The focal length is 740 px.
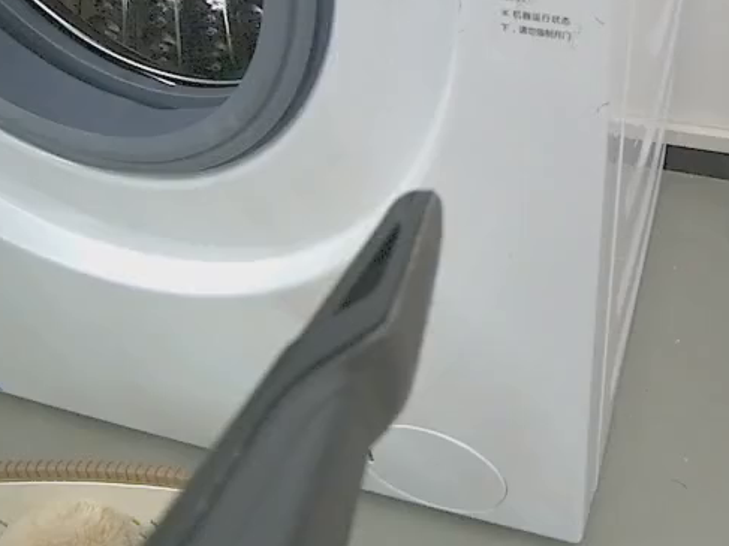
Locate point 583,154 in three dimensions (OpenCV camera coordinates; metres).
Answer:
(0.094, -0.051, 0.312)

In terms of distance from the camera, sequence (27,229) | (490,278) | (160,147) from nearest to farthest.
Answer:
(490,278), (160,147), (27,229)

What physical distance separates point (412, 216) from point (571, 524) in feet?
1.667

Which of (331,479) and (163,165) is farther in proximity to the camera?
(163,165)

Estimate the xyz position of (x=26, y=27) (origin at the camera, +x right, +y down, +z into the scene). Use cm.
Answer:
(-22.3, -16.8, 55.5)

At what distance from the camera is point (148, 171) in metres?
0.488

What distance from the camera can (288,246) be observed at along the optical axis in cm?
47.9

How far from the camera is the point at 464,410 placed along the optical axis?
0.493 meters

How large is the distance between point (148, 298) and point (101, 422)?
10.37 inches

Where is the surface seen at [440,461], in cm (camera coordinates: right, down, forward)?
(5.6, 13.4, 55.5)

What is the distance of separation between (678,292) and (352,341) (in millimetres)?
744

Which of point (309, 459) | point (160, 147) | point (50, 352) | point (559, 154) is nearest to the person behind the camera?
point (309, 459)

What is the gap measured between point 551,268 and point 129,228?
29.8 cm

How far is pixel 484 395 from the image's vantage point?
0.474 m

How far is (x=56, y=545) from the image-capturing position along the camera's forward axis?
1.798 feet

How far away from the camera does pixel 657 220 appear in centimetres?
83.9

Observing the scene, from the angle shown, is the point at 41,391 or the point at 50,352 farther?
the point at 41,391

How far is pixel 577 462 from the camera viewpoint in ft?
1.602

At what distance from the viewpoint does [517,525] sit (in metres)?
0.583

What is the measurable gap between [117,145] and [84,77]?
0.107 meters

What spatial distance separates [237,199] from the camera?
473 millimetres

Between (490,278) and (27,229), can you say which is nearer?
(490,278)

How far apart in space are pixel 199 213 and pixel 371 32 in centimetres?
19.7
